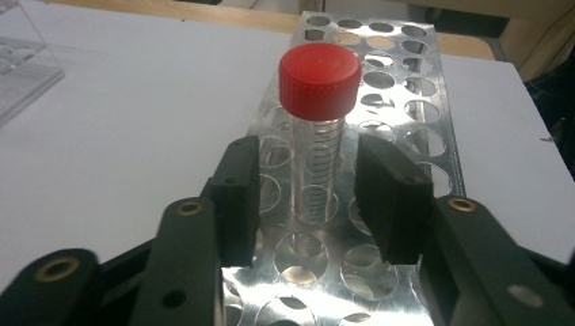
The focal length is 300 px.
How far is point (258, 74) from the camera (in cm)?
30.5
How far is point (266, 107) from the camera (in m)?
0.158
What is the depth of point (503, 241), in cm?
5.8
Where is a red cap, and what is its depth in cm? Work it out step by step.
Location: (320, 68)
Endpoints: (280, 81), (358, 81)
Apparent size = 358 − 280 = 78 px
Real size ≈ 1.9 cm
Distance from the camera = focal length × real size ÷ apparent size = 300 × 1.9 ÷ 78 = 7.3 cm
